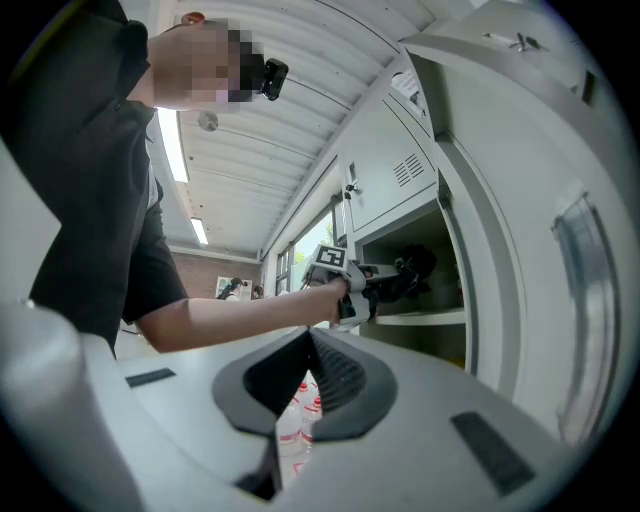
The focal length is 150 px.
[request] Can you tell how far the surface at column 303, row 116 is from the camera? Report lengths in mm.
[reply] Approx. 1263 mm.
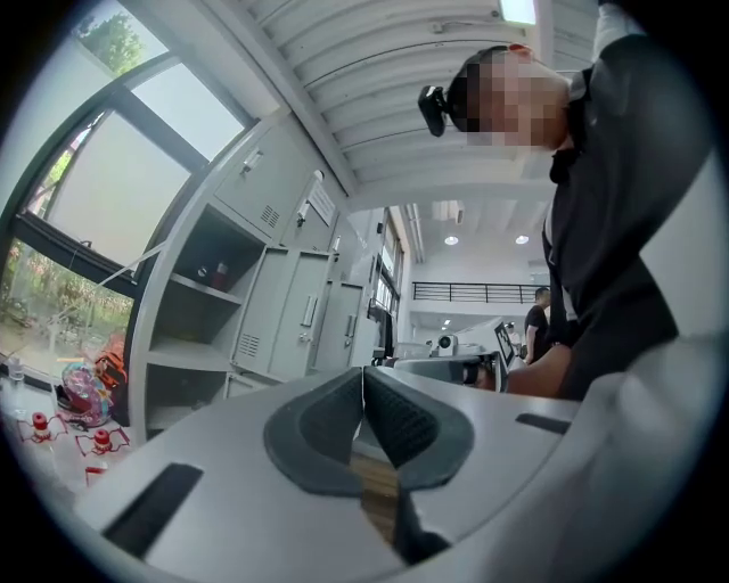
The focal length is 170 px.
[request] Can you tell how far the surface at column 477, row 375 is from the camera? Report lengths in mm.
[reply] Approx. 166 mm.
